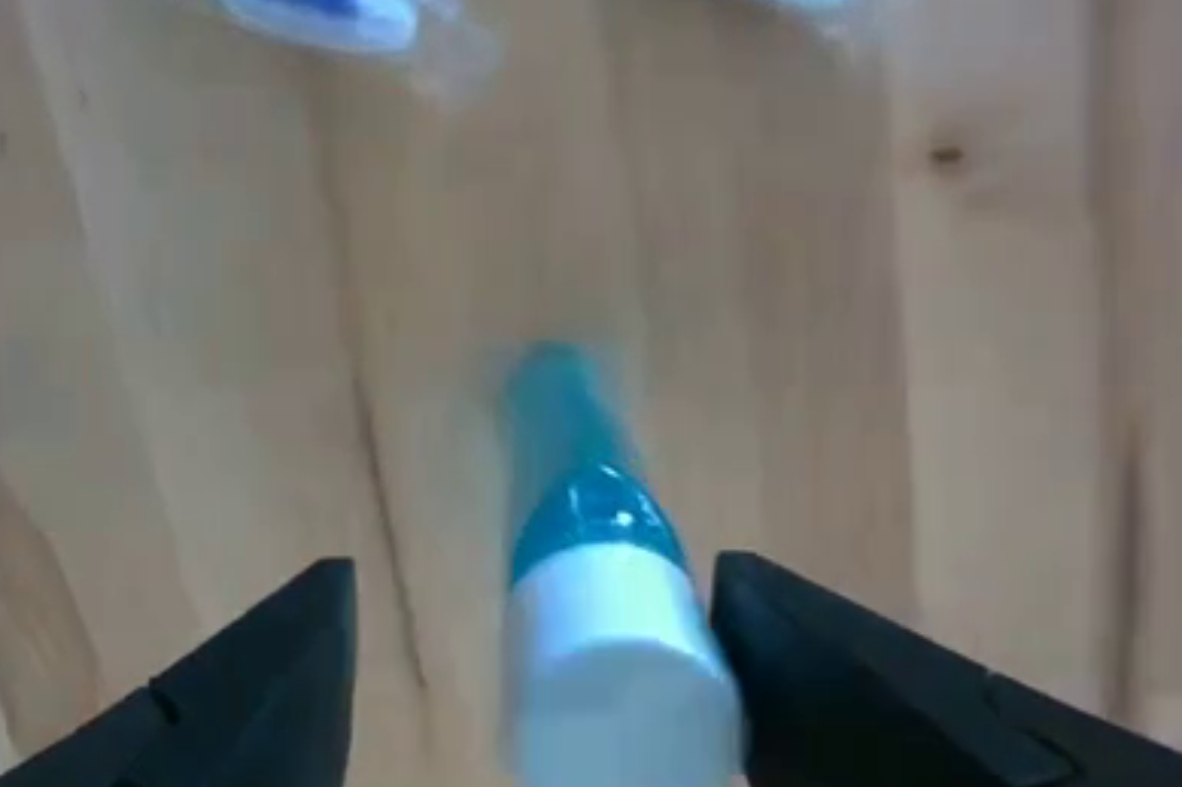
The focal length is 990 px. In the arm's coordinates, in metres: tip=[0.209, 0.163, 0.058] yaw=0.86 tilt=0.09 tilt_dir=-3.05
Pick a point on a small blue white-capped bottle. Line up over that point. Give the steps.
Small blue white-capped bottle: at (606, 660)
Spot straight below the gripper: (555, 605)
Offset right in the picture ≈ 0.004 m
Offset up in the picture ≈ 0.002 m
Picture right, in the arm's axes = (cos(yaw), sin(yaw)) = (cos(0.86), sin(0.86)) = (0.652, 0.758)
Picture up, in the arm's axes = (-sin(yaw), cos(yaw)) = (-0.758, 0.652)
Move = offset right × picture right + offset up × picture up = 0.004 × (0.652, 0.758) + 0.002 × (-0.758, 0.652) = (0.001, 0.004) m
Target = tip + move = (0.209, 0.163) + (0.001, 0.004) = (0.210, 0.167) m
Distance to move = √(0.001² + 0.004²) = 0.004 m
Lined up to begin with (within 0.02 m)? 0.004 < 0.02, so yes
